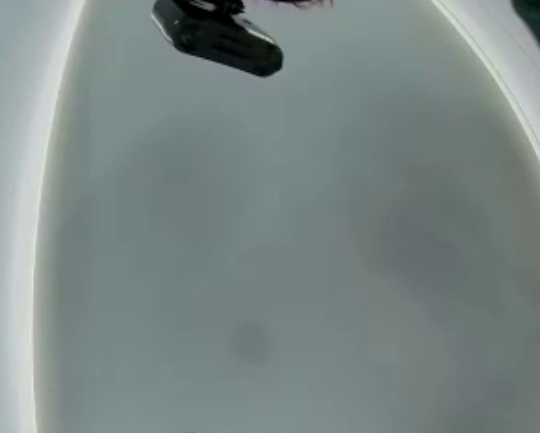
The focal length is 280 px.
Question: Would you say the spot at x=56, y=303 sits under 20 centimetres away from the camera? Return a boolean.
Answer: false

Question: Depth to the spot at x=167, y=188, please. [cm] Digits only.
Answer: 35.7

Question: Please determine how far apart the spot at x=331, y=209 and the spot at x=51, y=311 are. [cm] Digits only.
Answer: 39.3

